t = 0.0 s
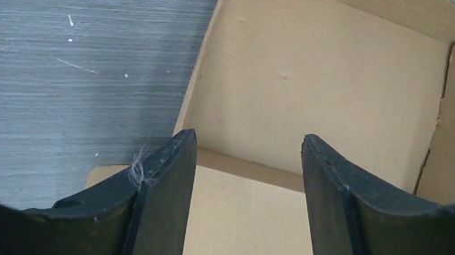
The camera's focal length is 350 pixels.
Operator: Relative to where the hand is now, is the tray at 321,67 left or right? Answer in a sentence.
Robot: Relative to the gripper, the tray at 321,67 is on the right.
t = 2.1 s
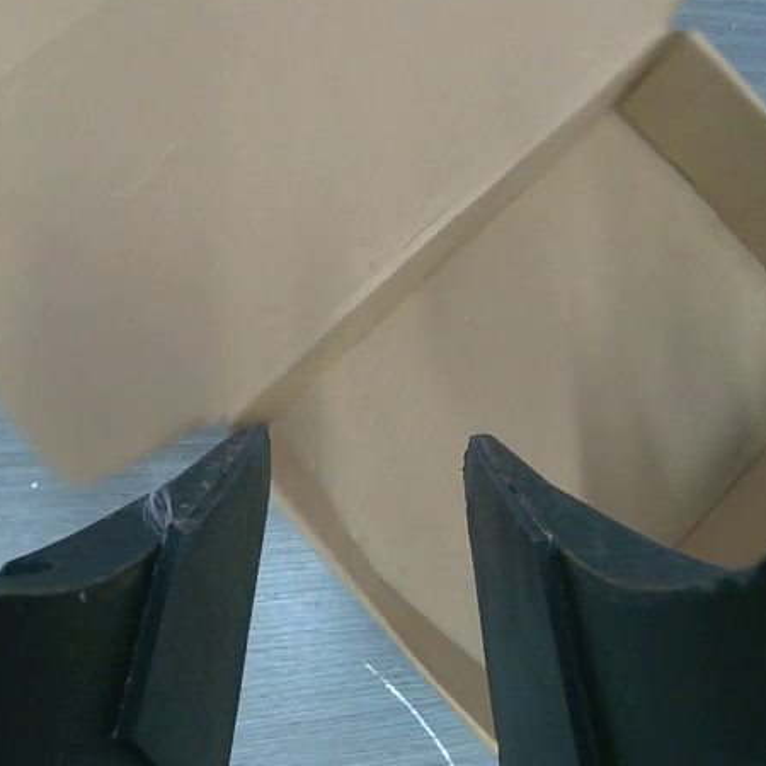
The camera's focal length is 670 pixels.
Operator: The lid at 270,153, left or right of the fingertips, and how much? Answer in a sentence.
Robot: Seen from the wrist camera, the lid at 270,153 is offset from the fingertips by 35mm to the left.
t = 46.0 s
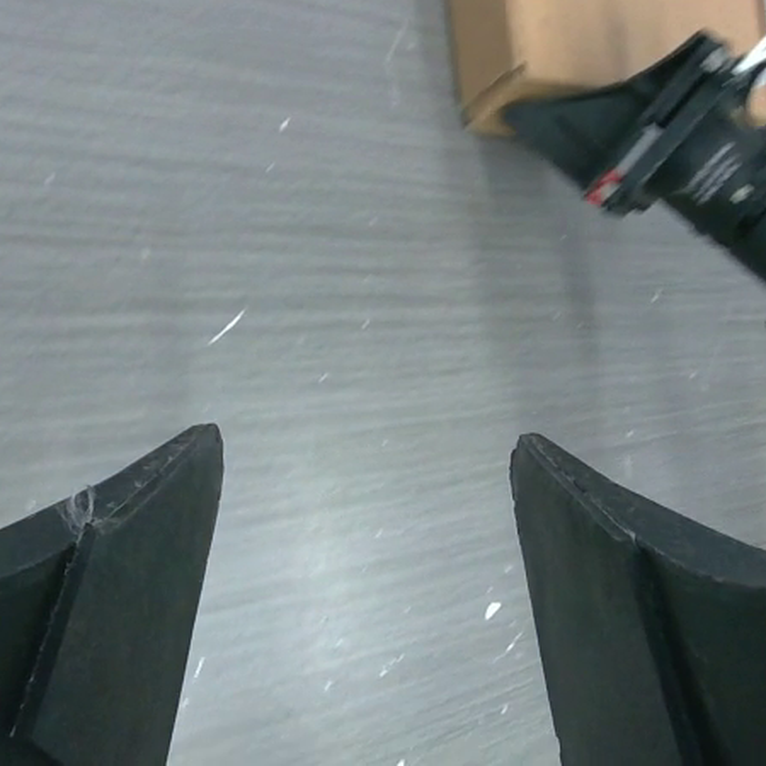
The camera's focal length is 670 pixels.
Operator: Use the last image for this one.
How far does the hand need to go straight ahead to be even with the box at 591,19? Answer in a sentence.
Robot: The box at 591,19 lies ahead of the gripper tips, along the gripper axis, by 355mm.
